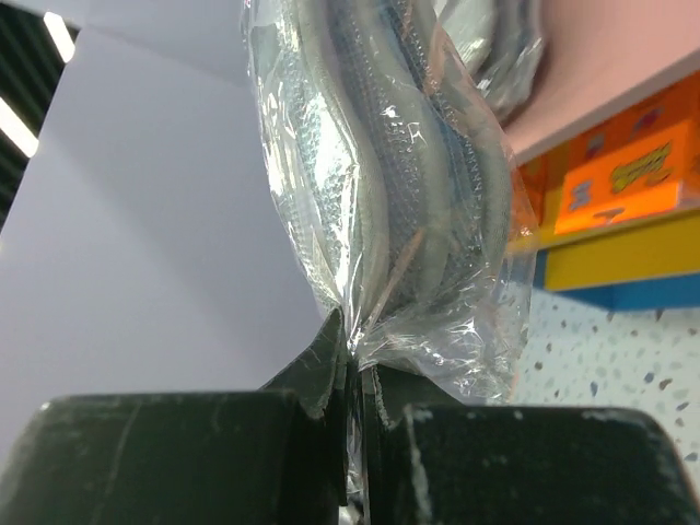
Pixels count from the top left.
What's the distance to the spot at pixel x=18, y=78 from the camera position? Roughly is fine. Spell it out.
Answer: two hundred fourteen centimetres
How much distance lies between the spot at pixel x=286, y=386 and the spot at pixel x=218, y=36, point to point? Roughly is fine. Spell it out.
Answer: eighty-two centimetres
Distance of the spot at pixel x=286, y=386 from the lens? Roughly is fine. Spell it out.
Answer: eight centimetres
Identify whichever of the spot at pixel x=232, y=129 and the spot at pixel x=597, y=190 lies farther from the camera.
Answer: the spot at pixel x=232, y=129
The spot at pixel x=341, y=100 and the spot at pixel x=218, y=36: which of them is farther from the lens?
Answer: the spot at pixel x=218, y=36
